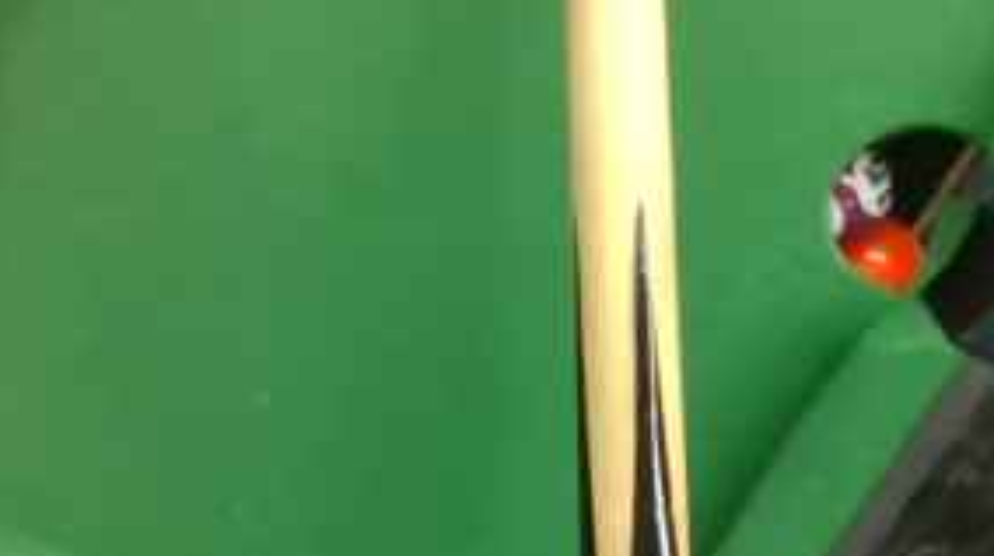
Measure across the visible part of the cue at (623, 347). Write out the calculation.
True span ≈ 1.0 cm
Endpoints: (577, 348), (675, 346)
Span in the image = √((675 - 577)² + (348 - 346)²) = 98 px
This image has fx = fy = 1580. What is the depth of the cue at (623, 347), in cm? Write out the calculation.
Distance = focal length × true span / span in the image = 1580 × 1.0 / 98 = 16.1 cm
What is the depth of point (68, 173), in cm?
29.3
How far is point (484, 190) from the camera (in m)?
0.305
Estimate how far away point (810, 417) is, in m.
0.320
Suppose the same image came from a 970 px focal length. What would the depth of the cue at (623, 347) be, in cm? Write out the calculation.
Distance = focal length × true span / span in the image = 970 × 1.0 / 98 = 9.9 cm
